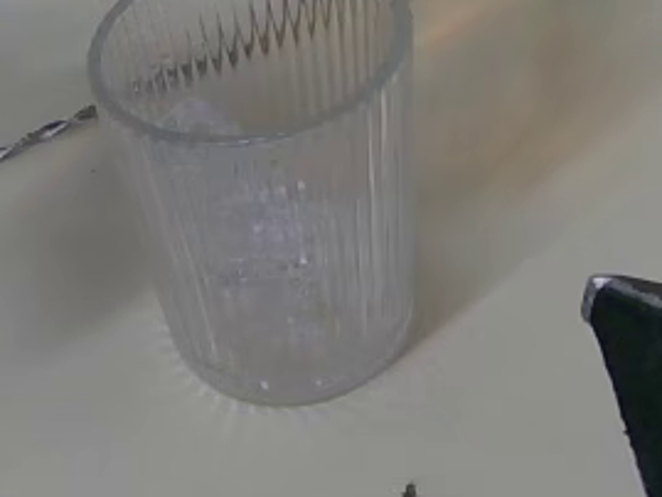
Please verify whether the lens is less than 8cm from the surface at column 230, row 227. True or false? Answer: false
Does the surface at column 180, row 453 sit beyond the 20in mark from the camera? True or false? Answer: false
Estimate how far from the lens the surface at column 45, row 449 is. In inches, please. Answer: 9.6in.
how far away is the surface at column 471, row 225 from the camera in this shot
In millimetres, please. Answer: Its depth is about 285mm.
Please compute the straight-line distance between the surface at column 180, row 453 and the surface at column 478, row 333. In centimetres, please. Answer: Around 8.3cm, point to point.
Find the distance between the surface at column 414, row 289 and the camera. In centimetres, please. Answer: Around 26.7cm.
